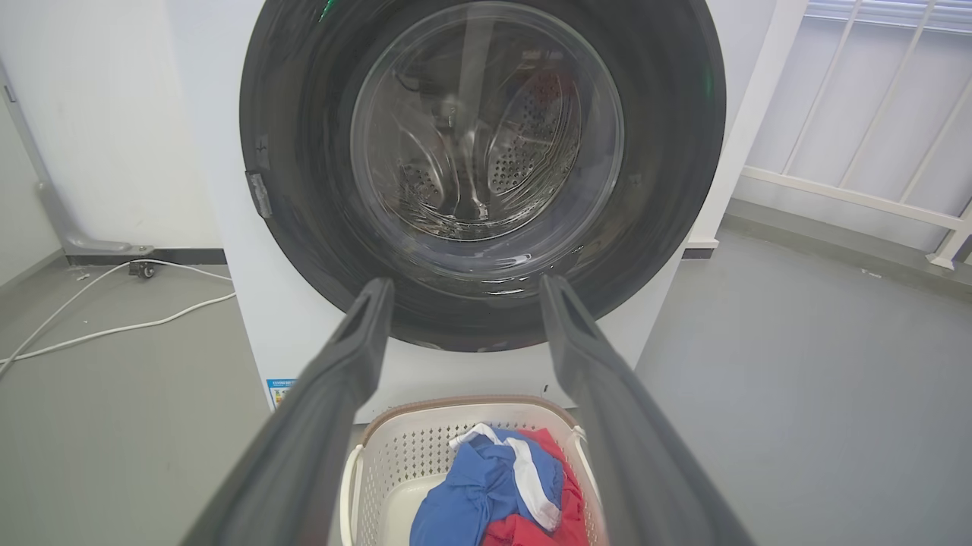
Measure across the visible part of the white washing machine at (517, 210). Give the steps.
Actual size ≈ 54.7 cm
Endpoints: (216, 210), (698, 210)
Size in the image = 698 - 216 = 482 px
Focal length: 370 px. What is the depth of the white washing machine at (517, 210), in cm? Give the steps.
Depth = focal length · actual size / size in the image = 370 · 54.7 / 482 = 42.0 cm
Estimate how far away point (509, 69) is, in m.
0.400
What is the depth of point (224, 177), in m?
0.391
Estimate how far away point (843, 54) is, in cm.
138.1
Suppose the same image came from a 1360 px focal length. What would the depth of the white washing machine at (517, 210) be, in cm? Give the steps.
Depth = focal length · actual size / size in the image = 1360 · 54.7 / 482 = 154.3 cm
